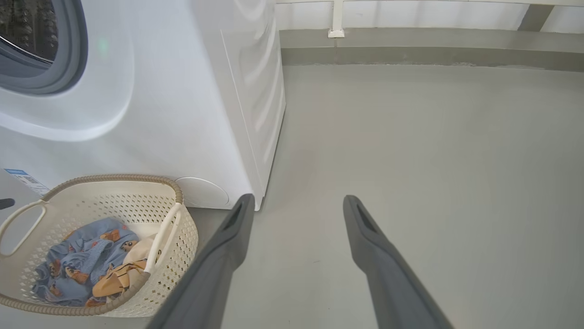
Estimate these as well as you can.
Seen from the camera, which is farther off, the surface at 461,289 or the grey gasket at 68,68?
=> The surface at 461,289
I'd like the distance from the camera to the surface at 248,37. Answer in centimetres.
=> 34.6 centimetres
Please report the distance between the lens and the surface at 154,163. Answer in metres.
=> 0.385 metres
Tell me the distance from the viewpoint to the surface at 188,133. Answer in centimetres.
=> 31.8 centimetres
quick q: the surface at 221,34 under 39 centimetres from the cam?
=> Yes
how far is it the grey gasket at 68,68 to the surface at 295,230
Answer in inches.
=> 16.8 inches
